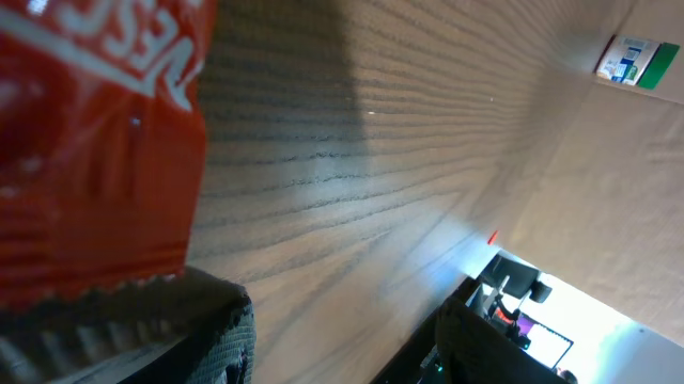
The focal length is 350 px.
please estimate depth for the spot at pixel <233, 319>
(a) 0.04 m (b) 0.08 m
b
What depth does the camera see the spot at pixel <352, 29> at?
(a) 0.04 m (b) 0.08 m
b
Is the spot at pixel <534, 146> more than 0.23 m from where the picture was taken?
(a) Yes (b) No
a
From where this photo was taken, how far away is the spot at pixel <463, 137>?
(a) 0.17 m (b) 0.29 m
a
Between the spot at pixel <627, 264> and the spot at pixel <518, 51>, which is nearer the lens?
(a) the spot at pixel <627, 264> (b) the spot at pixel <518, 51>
b
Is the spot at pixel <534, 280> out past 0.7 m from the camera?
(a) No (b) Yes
b
